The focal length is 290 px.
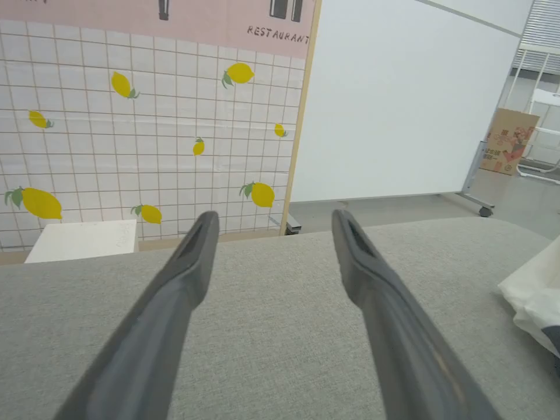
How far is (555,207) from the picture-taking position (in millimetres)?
1799

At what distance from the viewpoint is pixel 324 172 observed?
1.191 meters

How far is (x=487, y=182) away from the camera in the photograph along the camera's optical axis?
82.43 inches

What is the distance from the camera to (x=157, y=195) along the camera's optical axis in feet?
2.602

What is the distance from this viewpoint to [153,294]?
76mm

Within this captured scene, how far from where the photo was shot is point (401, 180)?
1.387 meters

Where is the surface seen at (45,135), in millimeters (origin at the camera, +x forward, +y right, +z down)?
(621, -548, -174)

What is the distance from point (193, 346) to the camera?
0.754 feet

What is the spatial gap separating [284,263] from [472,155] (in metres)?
1.570

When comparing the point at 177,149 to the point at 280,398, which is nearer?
the point at 280,398

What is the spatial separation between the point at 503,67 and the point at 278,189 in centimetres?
125.6

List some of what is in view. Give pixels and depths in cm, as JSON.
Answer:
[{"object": "cardboard box", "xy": [511, 142], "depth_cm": 227.9}]

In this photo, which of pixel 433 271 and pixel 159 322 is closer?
pixel 159 322

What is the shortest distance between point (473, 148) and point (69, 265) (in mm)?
1748

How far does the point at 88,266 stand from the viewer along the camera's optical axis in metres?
0.307

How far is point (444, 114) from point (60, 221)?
1.521 m

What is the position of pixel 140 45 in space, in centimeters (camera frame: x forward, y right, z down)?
(61.6, -31.8, -37.6)
